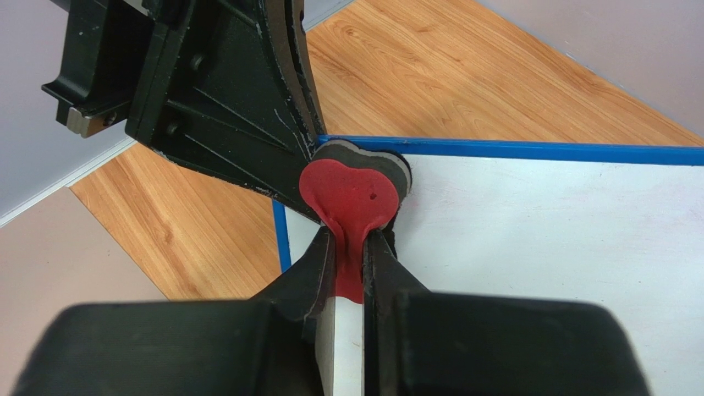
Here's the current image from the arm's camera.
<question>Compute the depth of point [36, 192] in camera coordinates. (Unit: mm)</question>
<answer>Estimated at 346 mm.</answer>
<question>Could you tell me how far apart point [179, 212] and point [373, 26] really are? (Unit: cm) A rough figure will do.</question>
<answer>roughly 31 cm</answer>
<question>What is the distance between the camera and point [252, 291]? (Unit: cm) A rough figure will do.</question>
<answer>I'd estimate 30 cm.</answer>
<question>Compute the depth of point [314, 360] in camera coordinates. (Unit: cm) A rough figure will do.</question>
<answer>I'd estimate 7 cm.</answer>
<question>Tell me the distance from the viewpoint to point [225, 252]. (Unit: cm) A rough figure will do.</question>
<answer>Depth: 31 cm.</answer>
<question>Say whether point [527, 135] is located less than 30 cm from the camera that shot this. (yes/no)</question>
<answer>no</answer>
